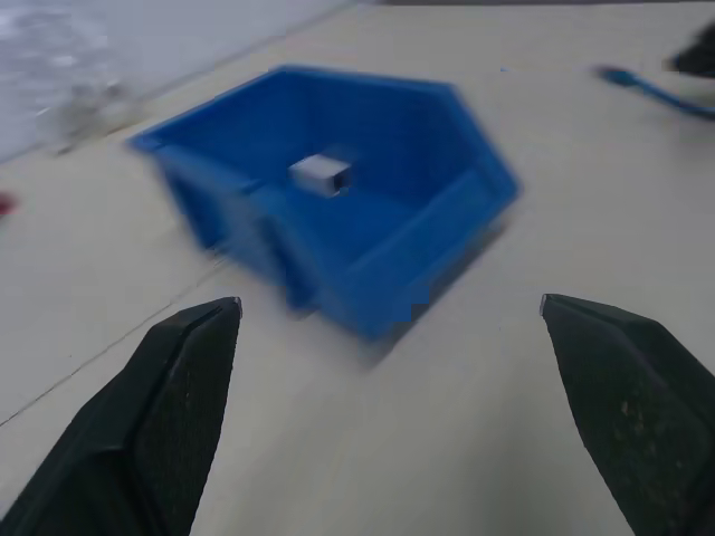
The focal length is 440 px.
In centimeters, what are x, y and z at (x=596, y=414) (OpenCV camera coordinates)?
(4.3, 2.6, 7.9)

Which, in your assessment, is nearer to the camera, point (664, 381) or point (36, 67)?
point (664, 381)

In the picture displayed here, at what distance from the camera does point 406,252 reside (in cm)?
19.3

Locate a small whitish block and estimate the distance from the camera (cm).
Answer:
[321, 174], 30.1 cm

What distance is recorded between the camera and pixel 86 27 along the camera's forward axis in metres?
0.50

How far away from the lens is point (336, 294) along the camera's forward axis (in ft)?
0.57

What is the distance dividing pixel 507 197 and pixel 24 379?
27.4 cm

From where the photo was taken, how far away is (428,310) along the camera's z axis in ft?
0.71

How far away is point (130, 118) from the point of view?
0.53m

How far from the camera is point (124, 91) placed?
20.81 inches

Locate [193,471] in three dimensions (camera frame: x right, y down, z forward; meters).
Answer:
(-0.027, 0.033, 0.072)

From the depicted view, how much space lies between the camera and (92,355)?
0.777 ft

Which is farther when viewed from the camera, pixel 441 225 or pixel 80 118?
pixel 80 118

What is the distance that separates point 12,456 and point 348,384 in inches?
6.21

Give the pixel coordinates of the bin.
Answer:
[441,151]

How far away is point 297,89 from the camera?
0.30m

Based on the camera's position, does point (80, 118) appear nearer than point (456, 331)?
No

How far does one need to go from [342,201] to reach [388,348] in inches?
4.98
